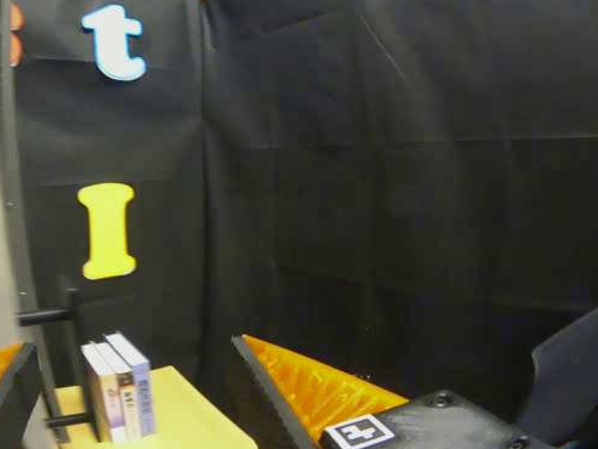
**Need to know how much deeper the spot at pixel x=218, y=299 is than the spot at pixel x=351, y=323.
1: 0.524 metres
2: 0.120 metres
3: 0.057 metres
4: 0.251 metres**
4

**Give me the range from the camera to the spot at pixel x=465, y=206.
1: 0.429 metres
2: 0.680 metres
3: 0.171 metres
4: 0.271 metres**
2

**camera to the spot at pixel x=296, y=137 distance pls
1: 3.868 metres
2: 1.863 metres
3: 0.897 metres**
3

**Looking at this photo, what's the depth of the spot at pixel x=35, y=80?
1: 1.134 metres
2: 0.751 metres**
2

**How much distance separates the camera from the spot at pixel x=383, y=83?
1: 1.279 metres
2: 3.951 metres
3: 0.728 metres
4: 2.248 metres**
3

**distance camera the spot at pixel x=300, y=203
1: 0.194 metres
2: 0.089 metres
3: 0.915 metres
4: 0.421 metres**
3

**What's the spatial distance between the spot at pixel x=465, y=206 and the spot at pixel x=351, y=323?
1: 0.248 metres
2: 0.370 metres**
2

